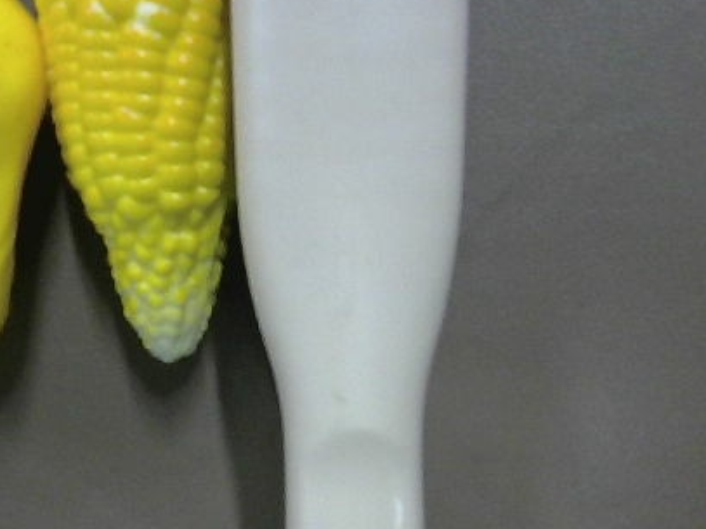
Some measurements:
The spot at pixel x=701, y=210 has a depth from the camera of 190 mm.
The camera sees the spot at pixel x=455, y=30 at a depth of 129 mm.
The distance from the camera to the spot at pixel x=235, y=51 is 132 mm.
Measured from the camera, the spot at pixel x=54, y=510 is 196 mm away.
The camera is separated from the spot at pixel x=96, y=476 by 195 mm.
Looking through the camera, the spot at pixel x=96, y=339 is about 191 mm away.
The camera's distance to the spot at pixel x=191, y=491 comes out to 196 mm.
